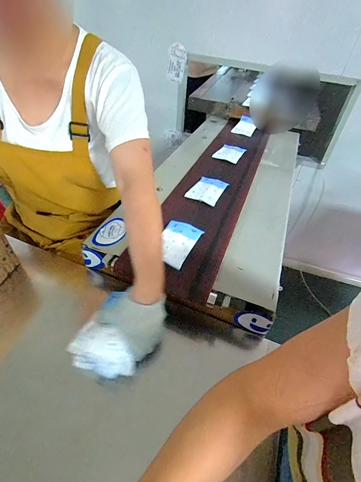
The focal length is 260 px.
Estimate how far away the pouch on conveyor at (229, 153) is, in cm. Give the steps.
Endpoints: (211, 157), (246, 149)
Physical span ≈ 13.0 cm
Apparent span = √((246 − 211)² + (157 − 149)²) = 36 px
Depth = focal length × physical span / apparent span = 260 × 13.0 / 36 = 93.9 cm
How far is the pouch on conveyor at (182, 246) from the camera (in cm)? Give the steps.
Endpoints: (190, 224), (164, 263)
Physical span ≈ 10.4 cm
Apparent span = √((190 − 164)² + (263 − 224)²) = 47 px
Depth = focal length × physical span / apparent span = 260 × 10.4 / 47 = 57.5 cm
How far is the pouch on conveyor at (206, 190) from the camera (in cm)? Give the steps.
Endpoints: (184, 196), (228, 184)
Physical span ≈ 13.5 cm
Apparent span = √((228 − 184)² + (196 − 184)²) = 46 px
Depth = focal length × physical span / apparent span = 260 × 13.5 / 46 = 76.3 cm
